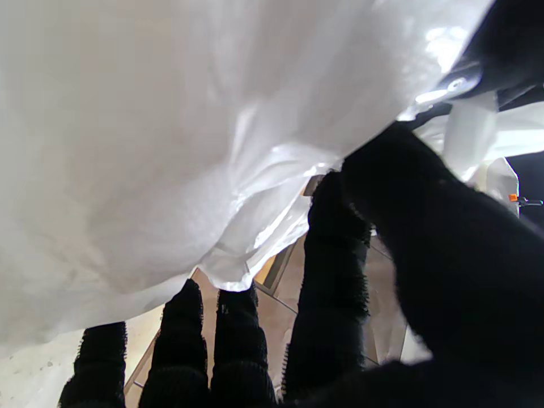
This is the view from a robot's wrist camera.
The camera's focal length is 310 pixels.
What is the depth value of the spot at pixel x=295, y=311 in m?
0.609
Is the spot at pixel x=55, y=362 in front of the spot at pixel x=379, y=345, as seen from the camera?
yes
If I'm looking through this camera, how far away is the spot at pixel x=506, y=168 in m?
1.239
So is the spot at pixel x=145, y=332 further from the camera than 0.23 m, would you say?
yes
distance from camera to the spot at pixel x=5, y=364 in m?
0.416
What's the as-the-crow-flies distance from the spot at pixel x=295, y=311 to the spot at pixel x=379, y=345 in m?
0.195
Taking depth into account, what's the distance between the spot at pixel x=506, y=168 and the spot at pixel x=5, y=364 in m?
1.562
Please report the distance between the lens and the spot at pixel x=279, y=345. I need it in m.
0.572
